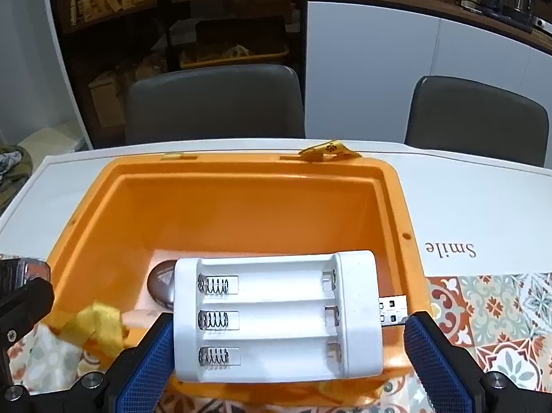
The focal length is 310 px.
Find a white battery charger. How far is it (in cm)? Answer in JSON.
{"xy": [276, 314], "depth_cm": 11.0}
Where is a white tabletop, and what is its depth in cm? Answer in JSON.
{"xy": [506, 208], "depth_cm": 45.4}
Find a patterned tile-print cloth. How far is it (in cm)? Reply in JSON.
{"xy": [515, 339], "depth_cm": 30.0}
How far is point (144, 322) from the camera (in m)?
0.255
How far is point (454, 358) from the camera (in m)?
0.079
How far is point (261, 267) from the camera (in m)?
0.114
